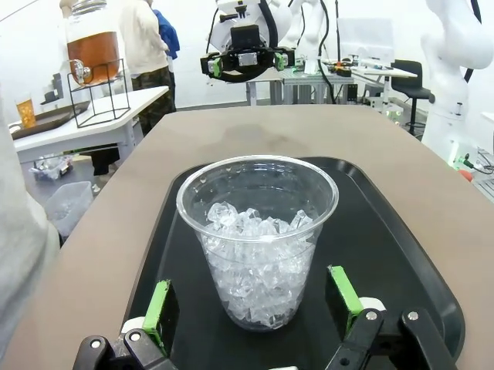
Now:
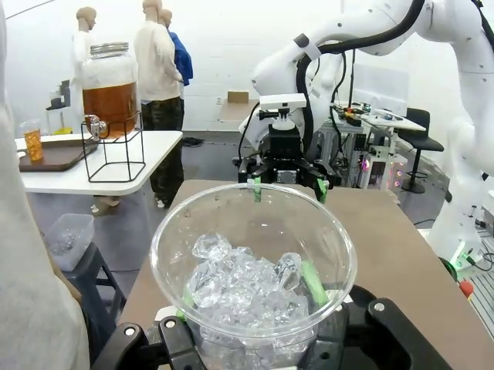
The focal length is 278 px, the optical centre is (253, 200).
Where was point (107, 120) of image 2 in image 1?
[91, 65]
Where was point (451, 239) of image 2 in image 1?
[443, 142]
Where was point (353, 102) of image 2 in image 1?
[342, 58]
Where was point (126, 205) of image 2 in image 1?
hidden
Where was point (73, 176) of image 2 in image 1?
[63, 128]
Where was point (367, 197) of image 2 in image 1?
[349, 109]
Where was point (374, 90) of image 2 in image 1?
[360, 41]
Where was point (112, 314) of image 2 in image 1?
hidden
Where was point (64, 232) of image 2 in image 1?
[64, 202]
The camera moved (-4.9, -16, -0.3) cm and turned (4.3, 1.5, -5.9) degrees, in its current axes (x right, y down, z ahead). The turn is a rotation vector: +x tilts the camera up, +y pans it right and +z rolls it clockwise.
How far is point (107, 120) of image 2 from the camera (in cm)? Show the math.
Same point in image 1: (91, 65)
Lens distortion: too large to triangulate
Depth ≈ 61.3 cm
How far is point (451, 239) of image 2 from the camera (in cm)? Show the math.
Same point in image 1: (443, 142)
Lens distortion: too large to triangulate
Depth ≈ 61.3 cm
